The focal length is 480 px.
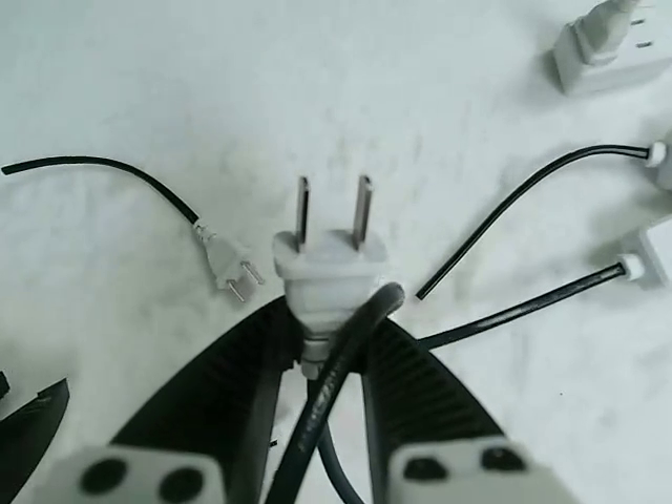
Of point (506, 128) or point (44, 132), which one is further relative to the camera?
point (44, 132)

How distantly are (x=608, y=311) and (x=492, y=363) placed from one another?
5.7 cm

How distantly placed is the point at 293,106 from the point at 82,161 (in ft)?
0.44

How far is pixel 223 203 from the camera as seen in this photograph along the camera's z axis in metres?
0.27

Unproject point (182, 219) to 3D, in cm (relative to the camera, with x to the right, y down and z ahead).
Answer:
(-8.4, -1.5, 27.1)

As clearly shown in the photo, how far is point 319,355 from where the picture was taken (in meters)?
0.13

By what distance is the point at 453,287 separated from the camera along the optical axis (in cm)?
23.4

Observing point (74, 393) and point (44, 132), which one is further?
point (44, 132)

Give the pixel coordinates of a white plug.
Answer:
(328, 268)

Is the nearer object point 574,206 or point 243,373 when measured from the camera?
point 243,373

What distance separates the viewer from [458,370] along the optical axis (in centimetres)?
22.6

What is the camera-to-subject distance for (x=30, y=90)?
1.035 feet

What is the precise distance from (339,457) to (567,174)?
0.576 feet

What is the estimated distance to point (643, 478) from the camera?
0.20 m

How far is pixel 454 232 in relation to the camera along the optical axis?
0.783 ft

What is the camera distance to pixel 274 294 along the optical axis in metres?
0.25

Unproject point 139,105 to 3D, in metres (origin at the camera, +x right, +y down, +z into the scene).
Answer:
(-0.117, -0.087, 0.294)

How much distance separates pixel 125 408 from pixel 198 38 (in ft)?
0.72

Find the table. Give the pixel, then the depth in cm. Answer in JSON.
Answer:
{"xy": [127, 85], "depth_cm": 29.9}
